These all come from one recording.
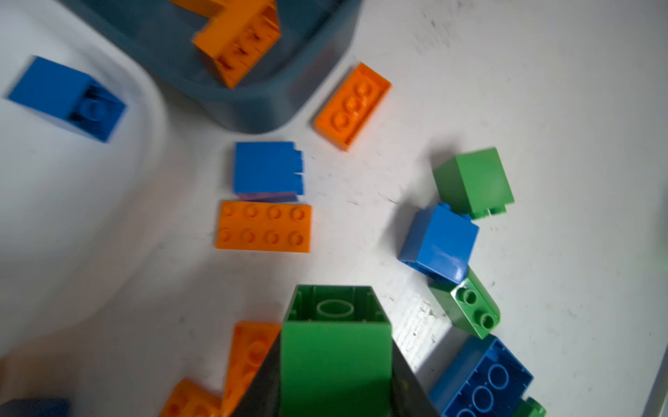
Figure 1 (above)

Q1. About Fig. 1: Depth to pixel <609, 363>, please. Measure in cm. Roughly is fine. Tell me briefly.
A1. Approximately 17 centimeters.

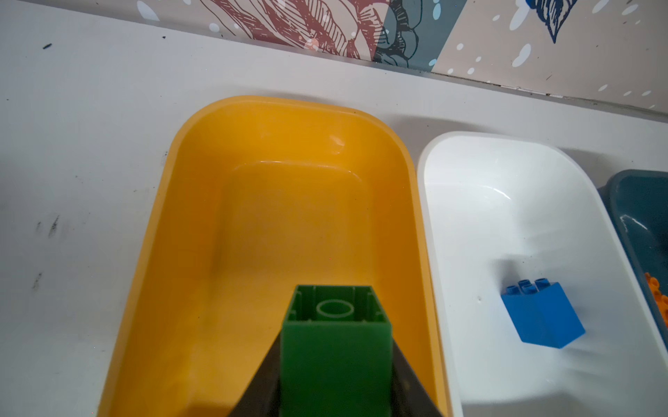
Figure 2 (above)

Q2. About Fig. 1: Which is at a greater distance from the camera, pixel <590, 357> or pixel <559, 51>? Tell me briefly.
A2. That's pixel <559, 51>.

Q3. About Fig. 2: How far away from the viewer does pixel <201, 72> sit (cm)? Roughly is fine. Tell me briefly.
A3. Approximately 25 centimeters.

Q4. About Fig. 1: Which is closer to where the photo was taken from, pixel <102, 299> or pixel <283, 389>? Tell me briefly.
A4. Going with pixel <283, 389>.

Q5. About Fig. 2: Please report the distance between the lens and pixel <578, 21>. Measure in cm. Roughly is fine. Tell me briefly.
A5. 29 centimeters, roughly.

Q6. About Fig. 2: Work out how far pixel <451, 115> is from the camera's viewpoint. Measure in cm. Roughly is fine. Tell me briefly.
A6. Depth: 29 centimeters.

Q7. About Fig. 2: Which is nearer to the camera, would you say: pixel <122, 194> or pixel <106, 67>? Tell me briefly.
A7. It's pixel <122, 194>.

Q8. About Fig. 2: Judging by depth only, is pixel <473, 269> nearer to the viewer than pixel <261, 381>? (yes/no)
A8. No.

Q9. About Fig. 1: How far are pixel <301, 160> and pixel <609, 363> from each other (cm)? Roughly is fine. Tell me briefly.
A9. Looks like 26 centimeters.

